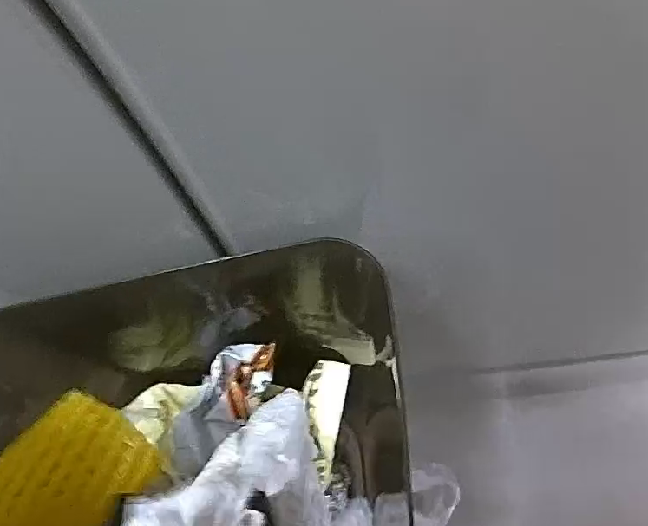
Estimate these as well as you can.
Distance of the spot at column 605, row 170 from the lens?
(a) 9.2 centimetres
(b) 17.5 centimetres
(b) 17.5 centimetres

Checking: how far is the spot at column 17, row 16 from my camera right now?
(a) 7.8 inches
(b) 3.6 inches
(b) 3.6 inches

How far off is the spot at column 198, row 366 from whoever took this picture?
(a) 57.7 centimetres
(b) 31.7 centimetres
(b) 31.7 centimetres

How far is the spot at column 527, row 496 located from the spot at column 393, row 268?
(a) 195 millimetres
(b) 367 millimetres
(b) 367 millimetres

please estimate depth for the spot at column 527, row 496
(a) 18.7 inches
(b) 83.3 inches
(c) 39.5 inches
(a) 18.7 inches

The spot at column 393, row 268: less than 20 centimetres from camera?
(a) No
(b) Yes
(a) No

